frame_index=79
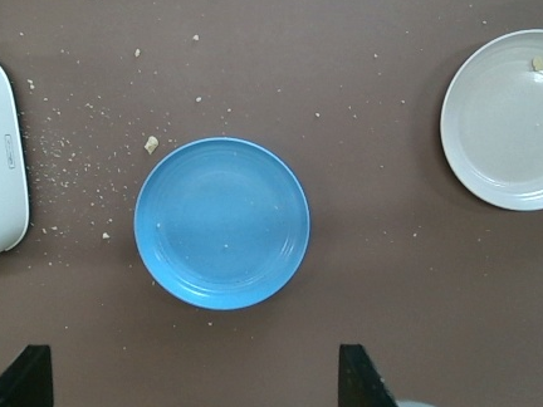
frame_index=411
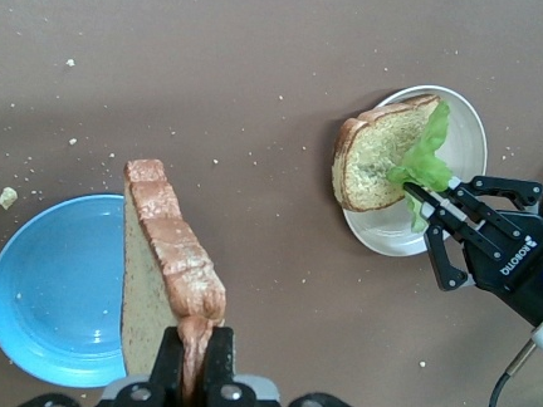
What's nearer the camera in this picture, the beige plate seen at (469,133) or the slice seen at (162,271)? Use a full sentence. When the beige plate seen at (469,133) and the slice seen at (162,271) are compared by distance to the camera, the closer is the slice.
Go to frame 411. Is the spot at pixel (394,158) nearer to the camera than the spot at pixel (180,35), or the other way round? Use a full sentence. Out of the spot at pixel (180,35) and the spot at pixel (394,158), closest to the camera is the spot at pixel (180,35).
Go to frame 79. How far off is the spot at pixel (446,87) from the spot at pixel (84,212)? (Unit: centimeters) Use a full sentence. The distance separating the spot at pixel (84,212) and the spot at pixel (446,87) is roughly 44.0 cm.
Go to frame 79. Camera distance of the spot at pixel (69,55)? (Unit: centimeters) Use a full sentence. The camera sees the spot at pixel (69,55) at a depth of 52.5 cm.
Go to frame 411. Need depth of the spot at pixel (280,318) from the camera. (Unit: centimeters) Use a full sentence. Judging by eye, the spot at pixel (280,318) is 57.0 cm from the camera.
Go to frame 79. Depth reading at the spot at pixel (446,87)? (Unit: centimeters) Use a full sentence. The distance from the camera to the spot at pixel (446,87) is 55.7 cm.
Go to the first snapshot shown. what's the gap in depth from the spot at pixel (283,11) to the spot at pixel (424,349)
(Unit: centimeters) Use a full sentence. Depth-wise, the spot at pixel (424,349) exceeds the spot at pixel (283,11) by 8.1 cm.
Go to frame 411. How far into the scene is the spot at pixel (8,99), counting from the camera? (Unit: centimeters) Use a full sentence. The spot at pixel (8,99) sits 38.5 cm from the camera.
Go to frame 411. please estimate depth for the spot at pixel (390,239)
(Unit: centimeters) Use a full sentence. The estimated depth of the spot at pixel (390,239) from the camera is 58.2 cm.
